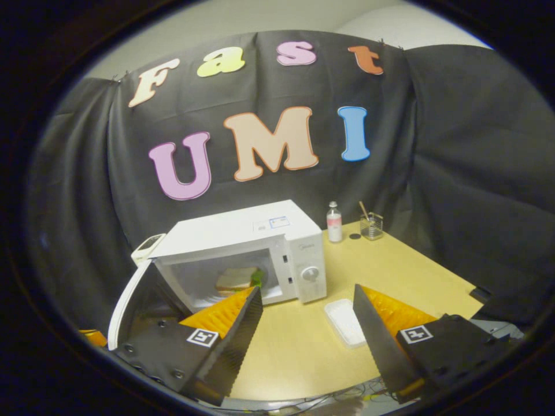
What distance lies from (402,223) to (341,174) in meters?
0.56

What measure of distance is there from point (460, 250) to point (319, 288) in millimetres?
938

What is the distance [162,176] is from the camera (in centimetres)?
70.4

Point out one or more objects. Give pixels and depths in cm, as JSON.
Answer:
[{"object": "small white tray", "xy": [344, 320], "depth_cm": 34.7}]

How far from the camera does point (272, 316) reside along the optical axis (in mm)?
425

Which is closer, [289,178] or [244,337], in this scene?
[244,337]

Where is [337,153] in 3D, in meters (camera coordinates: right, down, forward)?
(0.256, -0.276, 0.756)

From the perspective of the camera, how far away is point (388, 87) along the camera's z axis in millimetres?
645

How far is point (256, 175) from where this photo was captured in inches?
29.52

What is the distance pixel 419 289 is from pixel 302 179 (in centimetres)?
65.0

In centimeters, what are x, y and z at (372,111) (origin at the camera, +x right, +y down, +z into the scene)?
(43.4, -54.1, 69.5)

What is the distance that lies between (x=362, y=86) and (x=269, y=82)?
44.4cm

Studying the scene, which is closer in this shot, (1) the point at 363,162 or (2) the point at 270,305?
(2) the point at 270,305

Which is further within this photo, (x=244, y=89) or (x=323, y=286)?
(x=244, y=89)

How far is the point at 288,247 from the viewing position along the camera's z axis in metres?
0.38

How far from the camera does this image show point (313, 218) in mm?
851

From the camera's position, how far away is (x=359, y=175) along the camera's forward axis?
2.660 ft

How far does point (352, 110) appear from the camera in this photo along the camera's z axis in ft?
2.23
